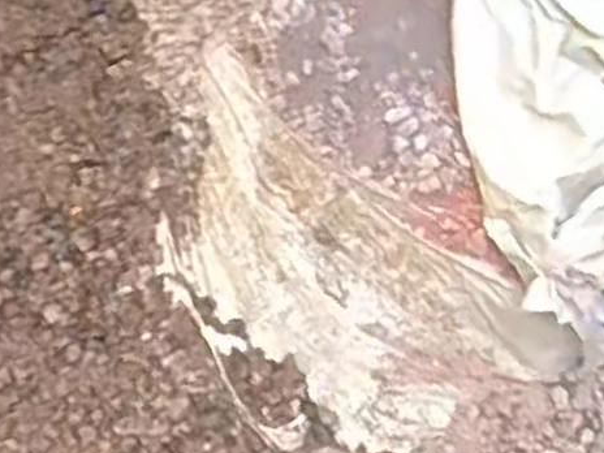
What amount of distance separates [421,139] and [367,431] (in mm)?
453

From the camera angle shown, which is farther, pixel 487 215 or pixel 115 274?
pixel 115 274

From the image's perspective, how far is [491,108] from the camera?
1348 millimetres

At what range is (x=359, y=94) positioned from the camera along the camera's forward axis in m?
1.41

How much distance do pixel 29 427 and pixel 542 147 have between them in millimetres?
908

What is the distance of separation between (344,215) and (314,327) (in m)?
0.18

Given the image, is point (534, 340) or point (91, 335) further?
point (91, 335)

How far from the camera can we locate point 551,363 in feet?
4.47

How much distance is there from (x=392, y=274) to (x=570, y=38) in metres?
0.45

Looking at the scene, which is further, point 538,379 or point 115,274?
point 115,274

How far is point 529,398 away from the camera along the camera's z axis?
137.0cm

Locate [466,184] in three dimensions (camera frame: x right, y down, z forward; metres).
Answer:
(0.240, -0.062, 1.313)

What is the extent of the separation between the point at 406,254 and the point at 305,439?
330 millimetres

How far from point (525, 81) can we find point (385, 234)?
31.6 cm

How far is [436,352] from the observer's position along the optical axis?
1.39 metres

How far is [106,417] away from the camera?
1.52m

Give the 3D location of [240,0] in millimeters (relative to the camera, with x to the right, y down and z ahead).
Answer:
(-96, -366, 1520)

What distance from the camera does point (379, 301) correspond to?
4.635ft

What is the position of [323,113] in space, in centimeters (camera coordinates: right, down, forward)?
(3.5, -17.4, 142.2)

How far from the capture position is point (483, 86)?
53.09 inches

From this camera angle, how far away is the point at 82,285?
1.57 metres
